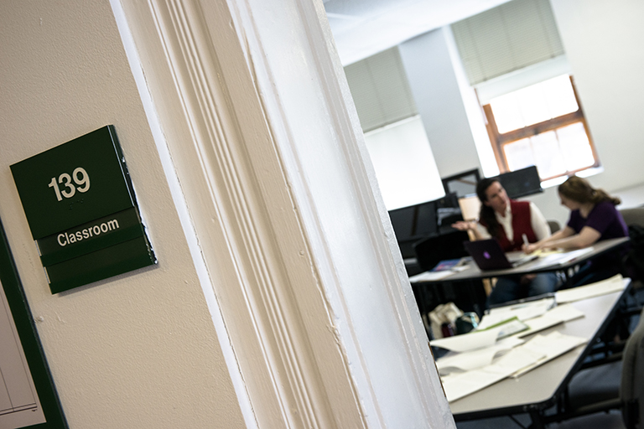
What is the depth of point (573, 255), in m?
3.678
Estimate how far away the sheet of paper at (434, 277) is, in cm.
457.0
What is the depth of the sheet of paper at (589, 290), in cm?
285.9
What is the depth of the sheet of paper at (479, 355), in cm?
235.9
